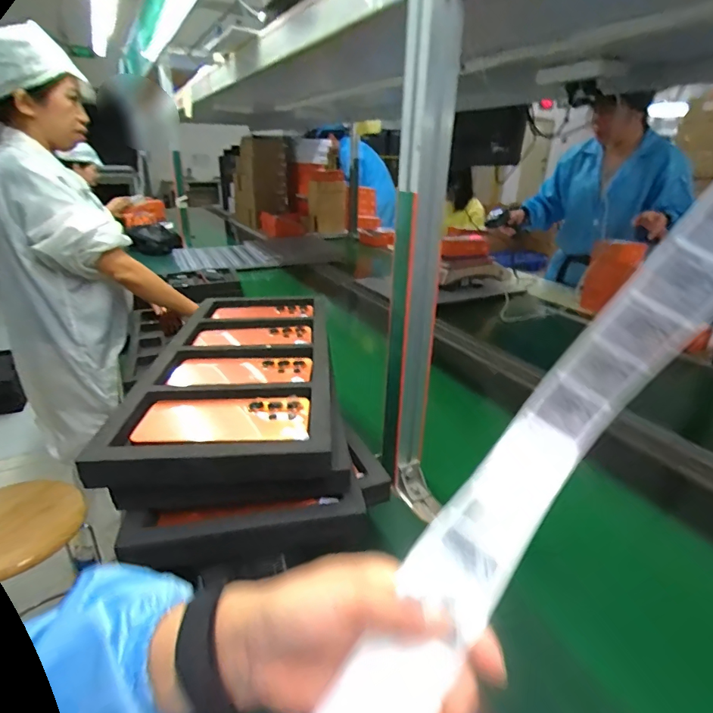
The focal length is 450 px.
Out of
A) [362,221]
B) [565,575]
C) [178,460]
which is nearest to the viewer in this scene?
[178,460]

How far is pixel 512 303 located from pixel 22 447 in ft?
6.362

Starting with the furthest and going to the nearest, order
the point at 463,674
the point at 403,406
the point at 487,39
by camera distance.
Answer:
1. the point at 487,39
2. the point at 403,406
3. the point at 463,674

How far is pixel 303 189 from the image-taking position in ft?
8.321

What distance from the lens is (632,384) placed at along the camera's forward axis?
30.0cm

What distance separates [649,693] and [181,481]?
893 mm

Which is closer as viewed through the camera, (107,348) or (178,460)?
(178,460)

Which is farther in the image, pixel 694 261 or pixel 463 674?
pixel 694 261

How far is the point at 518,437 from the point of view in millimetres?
323

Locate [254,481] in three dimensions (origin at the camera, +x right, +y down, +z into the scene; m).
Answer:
(-0.092, 0.113, 0.405)

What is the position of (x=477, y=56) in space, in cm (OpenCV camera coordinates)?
(27.6, -68.7, 102.2)

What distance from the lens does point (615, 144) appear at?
1499 mm

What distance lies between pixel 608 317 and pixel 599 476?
0.736m

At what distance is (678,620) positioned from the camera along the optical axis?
783mm

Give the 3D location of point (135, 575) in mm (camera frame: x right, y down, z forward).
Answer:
(-139, 138, 281)

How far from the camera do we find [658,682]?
76.9cm

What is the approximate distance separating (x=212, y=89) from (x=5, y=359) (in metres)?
1.579

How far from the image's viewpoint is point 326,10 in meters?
0.752

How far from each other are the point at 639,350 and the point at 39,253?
3.248 feet

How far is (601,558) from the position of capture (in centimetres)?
87.4

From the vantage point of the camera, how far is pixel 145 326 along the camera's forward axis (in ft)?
3.777

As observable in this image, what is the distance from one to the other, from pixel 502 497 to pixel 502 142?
1.584 metres

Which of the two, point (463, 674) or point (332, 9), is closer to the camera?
point (463, 674)
